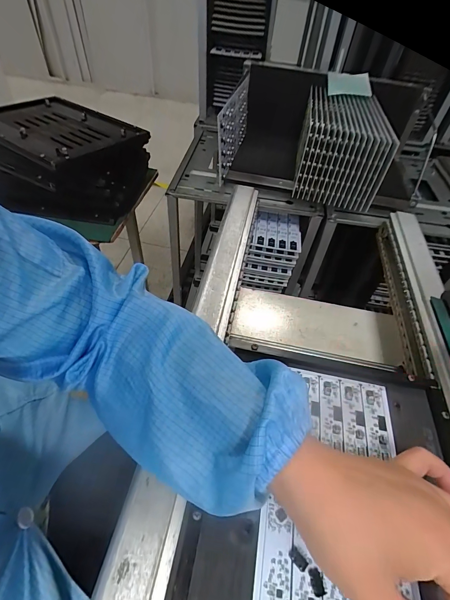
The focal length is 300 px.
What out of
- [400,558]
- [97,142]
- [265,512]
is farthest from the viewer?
[97,142]

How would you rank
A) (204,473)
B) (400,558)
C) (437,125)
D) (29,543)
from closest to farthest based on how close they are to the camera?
1. (400,558)
2. (204,473)
3. (29,543)
4. (437,125)

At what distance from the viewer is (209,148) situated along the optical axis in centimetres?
74.4

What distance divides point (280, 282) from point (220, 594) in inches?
22.00

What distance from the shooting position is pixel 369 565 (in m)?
0.167

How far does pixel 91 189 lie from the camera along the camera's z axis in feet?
2.037

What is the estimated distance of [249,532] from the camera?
9.25 inches

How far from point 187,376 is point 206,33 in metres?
0.825

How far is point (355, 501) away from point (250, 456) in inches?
2.62

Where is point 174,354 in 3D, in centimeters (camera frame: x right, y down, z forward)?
(-4.2, 4.5, 24.8)

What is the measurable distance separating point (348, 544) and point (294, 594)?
0.087 meters

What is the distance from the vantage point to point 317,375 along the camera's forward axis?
32.6 centimetres

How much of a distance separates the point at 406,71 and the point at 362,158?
40.8cm

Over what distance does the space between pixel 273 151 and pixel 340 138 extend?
8.34 inches

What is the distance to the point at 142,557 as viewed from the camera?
214 millimetres

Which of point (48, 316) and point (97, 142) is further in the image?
point (97, 142)

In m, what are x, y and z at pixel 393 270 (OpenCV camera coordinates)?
(0.268, -0.047, 0.478)

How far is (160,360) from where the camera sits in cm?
23.9

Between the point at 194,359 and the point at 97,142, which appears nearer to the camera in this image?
the point at 194,359

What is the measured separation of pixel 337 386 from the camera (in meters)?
0.321

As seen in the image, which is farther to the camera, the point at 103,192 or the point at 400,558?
the point at 103,192

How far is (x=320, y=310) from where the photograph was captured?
0.525 meters

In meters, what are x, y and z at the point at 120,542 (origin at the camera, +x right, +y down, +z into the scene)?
(-0.076, 0.178, 0.220)
